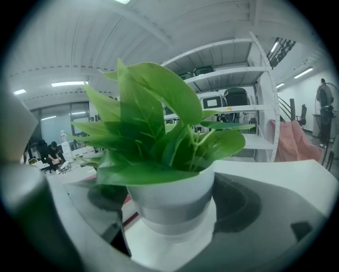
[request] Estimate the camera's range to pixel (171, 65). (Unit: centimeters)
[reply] 101.6 centimeters
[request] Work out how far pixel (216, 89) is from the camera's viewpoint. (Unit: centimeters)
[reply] 111.1 centimeters
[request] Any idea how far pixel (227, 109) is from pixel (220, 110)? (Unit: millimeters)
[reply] 77 millimeters
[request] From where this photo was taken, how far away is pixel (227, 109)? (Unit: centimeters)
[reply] 68.4 centimeters
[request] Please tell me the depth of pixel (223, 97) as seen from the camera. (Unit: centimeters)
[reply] 79.0 centimeters
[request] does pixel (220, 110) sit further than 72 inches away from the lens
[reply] no
